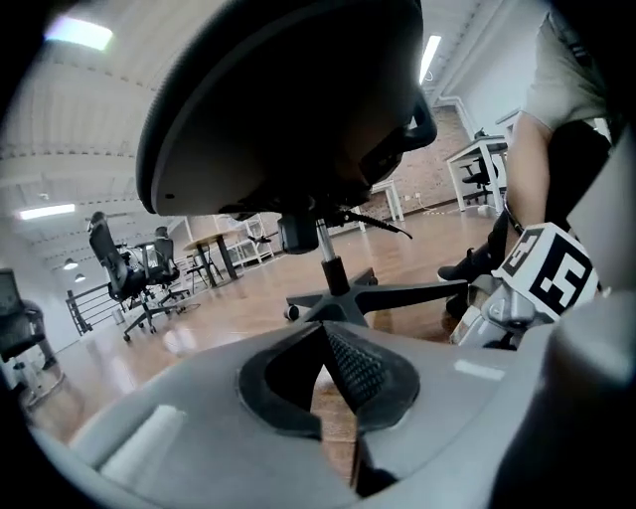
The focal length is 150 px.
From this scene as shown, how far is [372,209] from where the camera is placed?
123.66 inches

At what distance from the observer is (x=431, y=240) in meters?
1.022

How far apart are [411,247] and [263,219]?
3.532 m

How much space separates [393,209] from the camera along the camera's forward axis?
9.699ft

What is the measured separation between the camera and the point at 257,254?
10.609 ft

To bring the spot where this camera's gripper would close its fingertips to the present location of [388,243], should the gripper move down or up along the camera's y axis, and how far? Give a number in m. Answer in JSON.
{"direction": "up", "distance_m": 0.133}

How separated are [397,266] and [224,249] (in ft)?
7.786

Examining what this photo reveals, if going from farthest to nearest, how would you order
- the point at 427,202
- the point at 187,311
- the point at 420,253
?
the point at 427,202 > the point at 187,311 > the point at 420,253

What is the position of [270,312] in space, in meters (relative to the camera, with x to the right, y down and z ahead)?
(-0.255, 0.327, 0.747)

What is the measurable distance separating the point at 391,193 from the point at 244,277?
10.094 ft

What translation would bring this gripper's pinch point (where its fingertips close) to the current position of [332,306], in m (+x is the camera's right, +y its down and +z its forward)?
(0.022, 0.071, 0.214)

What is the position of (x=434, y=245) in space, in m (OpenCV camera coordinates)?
(0.805, -0.043, 0.899)

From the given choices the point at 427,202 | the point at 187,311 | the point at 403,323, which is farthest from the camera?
the point at 427,202

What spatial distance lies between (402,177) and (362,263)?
2.977 m

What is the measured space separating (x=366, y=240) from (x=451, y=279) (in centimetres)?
149.6

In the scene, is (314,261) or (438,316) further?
(314,261)

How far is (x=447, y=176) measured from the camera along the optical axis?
2.655m

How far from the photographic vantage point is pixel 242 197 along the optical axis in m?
0.206

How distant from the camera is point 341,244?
2.200m

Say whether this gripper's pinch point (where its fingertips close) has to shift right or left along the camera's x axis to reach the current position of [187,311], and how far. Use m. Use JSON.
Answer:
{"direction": "left", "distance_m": 1.321}

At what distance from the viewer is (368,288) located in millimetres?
350

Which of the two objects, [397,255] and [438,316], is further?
[397,255]

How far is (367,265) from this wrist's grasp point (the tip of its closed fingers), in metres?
0.925

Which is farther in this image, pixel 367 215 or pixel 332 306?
pixel 367 215

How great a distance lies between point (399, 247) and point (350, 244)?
2.898 ft

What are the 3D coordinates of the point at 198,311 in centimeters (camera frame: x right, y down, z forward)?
(-107.8, 54.2, 108.2)

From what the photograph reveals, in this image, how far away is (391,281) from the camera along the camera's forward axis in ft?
2.148
